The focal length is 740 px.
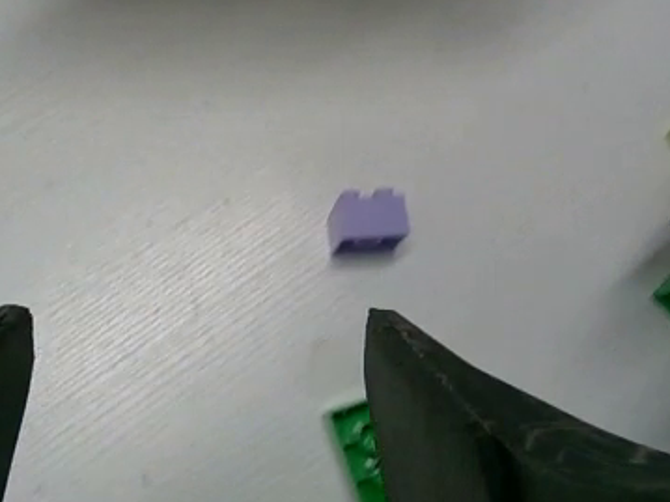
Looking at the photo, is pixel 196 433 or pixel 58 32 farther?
pixel 58 32

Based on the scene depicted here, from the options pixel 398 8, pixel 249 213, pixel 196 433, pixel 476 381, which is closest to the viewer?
pixel 476 381

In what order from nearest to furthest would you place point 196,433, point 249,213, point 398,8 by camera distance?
1. point 196,433
2. point 249,213
3. point 398,8

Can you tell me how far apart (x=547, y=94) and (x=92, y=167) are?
0.24 m

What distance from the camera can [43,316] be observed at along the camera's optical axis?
0.34 m

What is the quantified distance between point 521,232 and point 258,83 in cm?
15.3

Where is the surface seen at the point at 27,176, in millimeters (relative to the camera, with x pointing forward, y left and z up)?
(351, 155, 38)

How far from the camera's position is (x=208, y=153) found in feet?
1.21

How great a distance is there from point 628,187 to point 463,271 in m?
0.10

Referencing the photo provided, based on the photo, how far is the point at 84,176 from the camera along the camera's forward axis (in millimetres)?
356

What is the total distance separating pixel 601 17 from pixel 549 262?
0.14m

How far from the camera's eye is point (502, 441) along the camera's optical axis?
8.4 centimetres

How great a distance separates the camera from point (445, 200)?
38.0cm

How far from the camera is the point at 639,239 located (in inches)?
15.36

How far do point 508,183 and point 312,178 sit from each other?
9.9 centimetres

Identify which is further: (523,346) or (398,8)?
(398,8)

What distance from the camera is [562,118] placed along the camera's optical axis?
401mm

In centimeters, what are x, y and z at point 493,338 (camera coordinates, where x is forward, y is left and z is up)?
(36.6, -7.4, -4.2)

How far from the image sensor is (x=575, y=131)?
1.314ft

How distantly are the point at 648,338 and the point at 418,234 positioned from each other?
0.12 meters

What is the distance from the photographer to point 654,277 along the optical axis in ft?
1.27

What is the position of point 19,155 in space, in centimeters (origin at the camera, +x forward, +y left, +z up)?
(35.3, 16.0, 4.9)

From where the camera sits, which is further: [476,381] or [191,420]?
[191,420]
